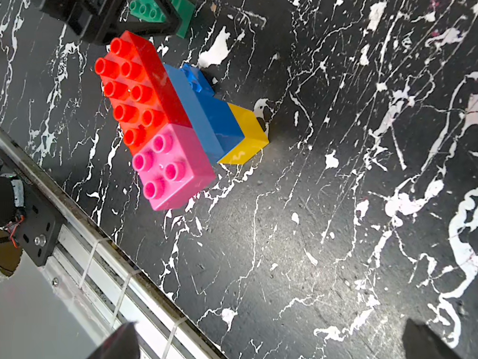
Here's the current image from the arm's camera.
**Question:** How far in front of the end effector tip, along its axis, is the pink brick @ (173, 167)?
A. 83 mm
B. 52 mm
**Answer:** A.

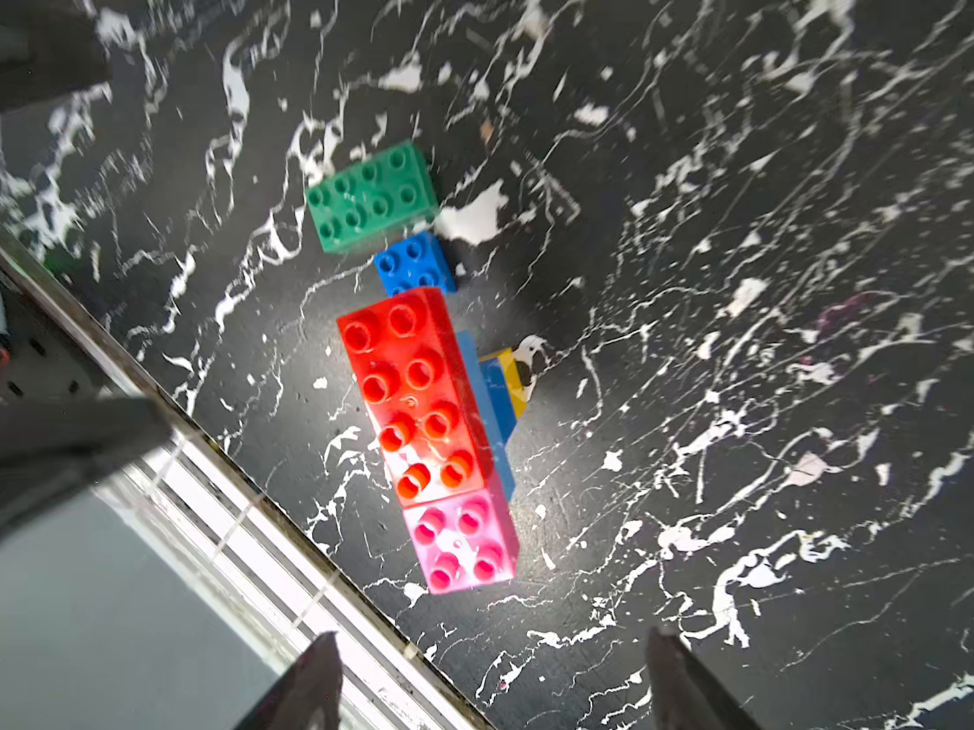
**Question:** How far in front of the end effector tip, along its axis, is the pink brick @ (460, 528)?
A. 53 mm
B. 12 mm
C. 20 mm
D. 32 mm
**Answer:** A.

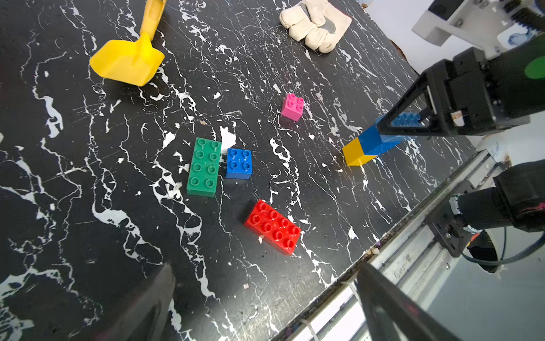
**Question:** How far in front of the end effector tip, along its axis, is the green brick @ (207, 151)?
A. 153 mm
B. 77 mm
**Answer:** A.

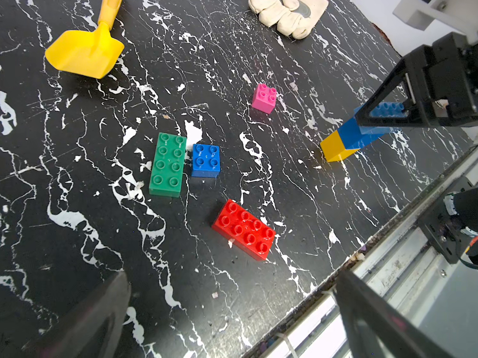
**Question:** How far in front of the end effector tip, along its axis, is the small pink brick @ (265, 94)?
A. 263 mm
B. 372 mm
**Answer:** A.

